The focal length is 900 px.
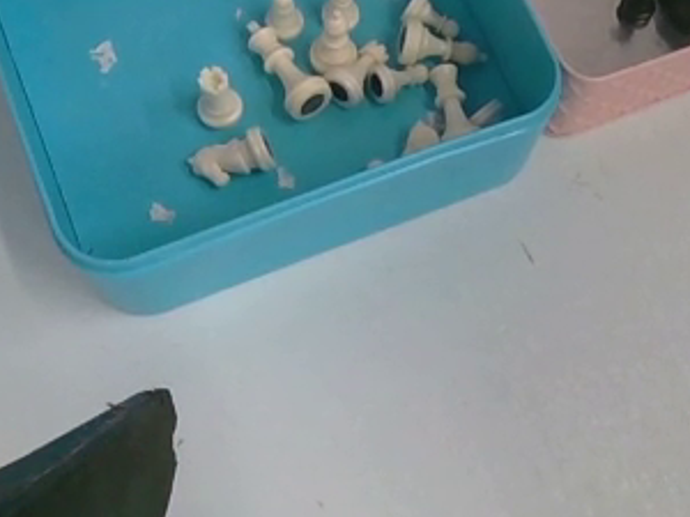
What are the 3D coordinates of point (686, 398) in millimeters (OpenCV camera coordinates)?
(135, 55, 340)

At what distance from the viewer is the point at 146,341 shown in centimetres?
34.5

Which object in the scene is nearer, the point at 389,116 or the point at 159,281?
the point at 159,281

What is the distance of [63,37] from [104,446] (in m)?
0.293

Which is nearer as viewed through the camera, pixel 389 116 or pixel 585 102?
pixel 585 102

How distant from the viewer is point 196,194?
360 millimetres

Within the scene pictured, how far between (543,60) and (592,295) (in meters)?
0.095

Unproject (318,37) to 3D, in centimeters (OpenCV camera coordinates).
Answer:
(-1.0, -8.8, 36.7)

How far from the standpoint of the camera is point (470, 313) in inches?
13.76

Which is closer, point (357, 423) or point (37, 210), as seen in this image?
point (357, 423)

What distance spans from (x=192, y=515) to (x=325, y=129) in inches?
6.18

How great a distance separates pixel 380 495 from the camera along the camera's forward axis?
328mm

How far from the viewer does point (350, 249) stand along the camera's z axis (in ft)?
1.171

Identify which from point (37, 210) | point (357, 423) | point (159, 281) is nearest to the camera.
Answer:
point (159, 281)

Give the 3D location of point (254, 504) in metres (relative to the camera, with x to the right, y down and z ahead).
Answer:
(-0.032, 0.089, 0.327)

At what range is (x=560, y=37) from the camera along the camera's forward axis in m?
0.384

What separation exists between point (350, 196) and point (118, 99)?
0.118 m

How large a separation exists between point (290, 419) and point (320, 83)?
0.130 metres

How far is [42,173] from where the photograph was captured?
31.8 centimetres

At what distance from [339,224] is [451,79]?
84mm

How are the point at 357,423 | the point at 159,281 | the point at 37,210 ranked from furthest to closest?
the point at 37,210 → the point at 357,423 → the point at 159,281

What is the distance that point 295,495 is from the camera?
328 mm

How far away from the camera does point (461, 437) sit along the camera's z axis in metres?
0.335
